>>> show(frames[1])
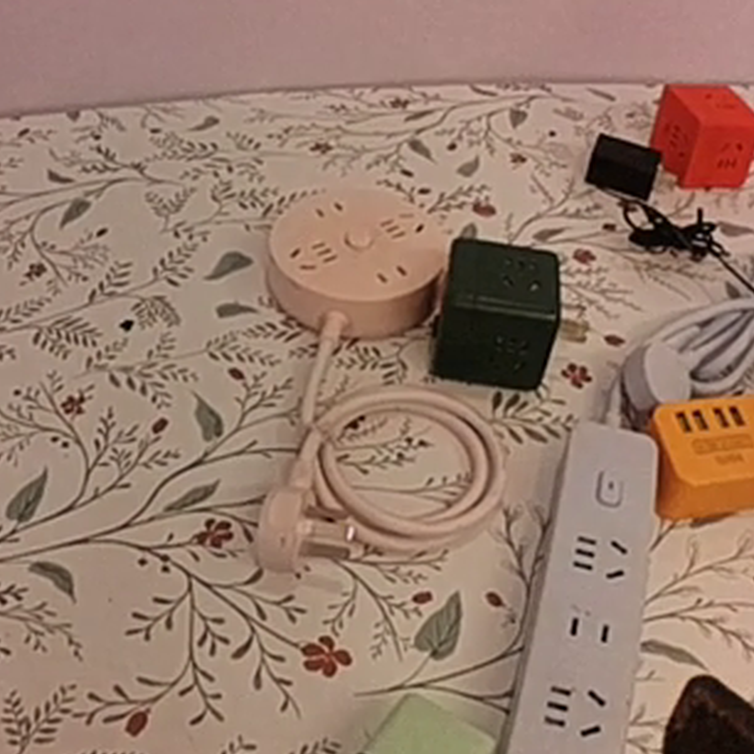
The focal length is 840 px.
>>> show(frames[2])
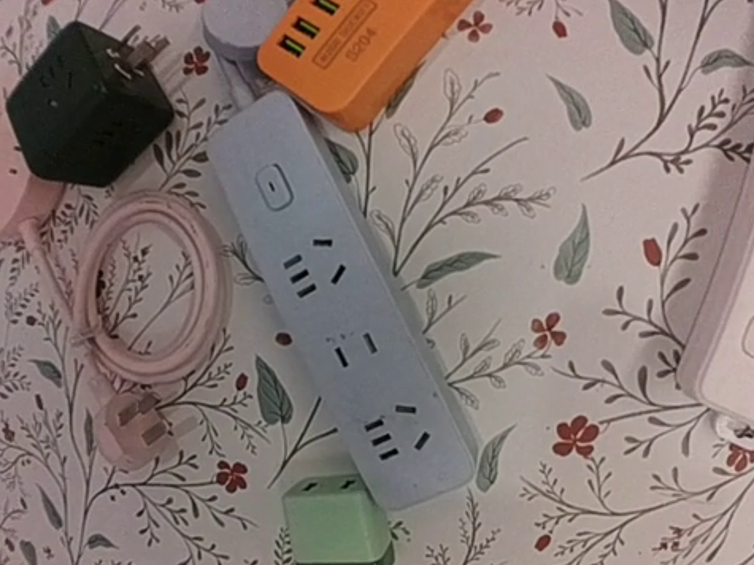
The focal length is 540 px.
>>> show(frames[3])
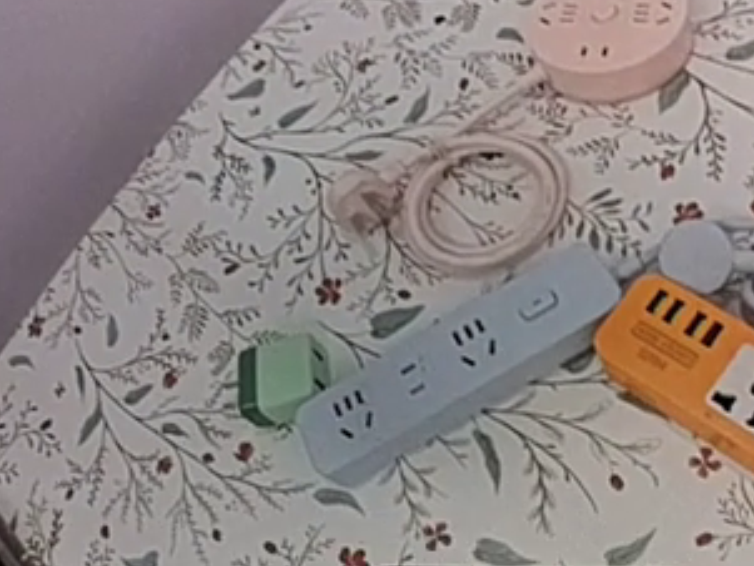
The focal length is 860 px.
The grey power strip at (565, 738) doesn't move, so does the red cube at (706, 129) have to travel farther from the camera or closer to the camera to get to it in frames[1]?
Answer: Closer
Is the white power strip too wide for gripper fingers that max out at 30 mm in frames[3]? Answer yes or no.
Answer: Yes
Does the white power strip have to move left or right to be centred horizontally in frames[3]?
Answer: Left
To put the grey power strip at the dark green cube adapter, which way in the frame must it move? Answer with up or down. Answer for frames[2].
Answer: Up
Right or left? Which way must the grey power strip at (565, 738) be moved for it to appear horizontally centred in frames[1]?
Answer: Left
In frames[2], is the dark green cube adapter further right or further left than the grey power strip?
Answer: Left
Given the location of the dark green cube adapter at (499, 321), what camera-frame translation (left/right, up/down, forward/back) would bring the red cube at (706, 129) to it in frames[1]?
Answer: 188 mm to the left, 132 mm down, 141 mm back
